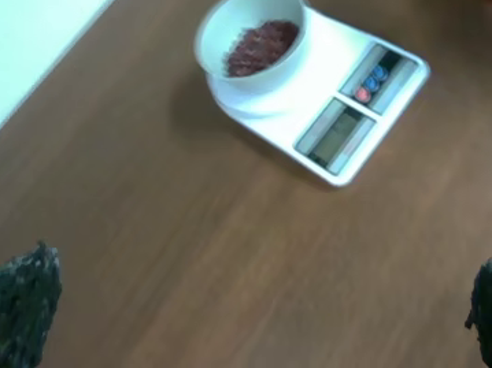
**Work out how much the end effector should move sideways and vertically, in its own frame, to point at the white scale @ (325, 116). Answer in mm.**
51 millimetres right and 118 millimetres down.

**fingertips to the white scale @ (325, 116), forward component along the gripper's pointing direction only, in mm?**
Around 330 millimetres.

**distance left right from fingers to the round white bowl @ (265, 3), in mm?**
9 millimetres left.

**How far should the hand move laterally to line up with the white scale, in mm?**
51 millimetres right.

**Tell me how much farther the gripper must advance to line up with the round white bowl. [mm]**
Around 423 millimetres.

